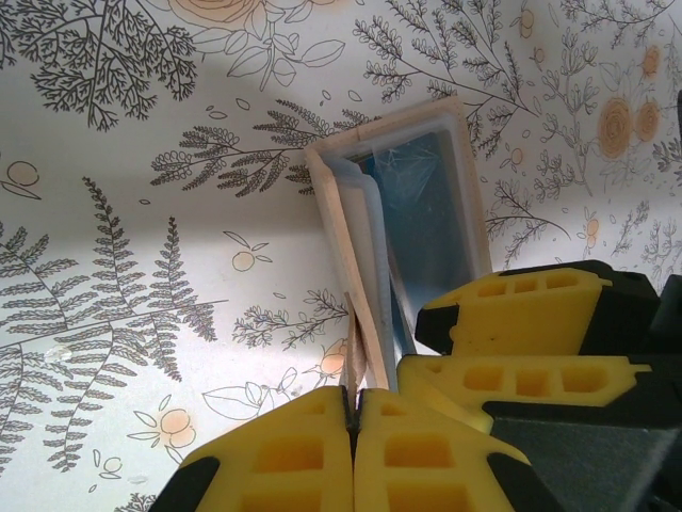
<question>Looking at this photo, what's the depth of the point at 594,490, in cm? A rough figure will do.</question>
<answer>Close to 9 centimetres.</answer>
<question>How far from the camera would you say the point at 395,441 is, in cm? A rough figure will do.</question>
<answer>About 7 centimetres.</answer>
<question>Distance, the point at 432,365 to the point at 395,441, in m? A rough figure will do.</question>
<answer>Roughly 0.06 metres in a straight line.</answer>
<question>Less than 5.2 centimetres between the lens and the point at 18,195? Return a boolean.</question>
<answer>False</answer>
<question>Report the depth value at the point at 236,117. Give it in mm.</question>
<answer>Estimated at 150 millimetres.</answer>
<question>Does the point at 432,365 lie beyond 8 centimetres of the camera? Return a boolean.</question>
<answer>True</answer>
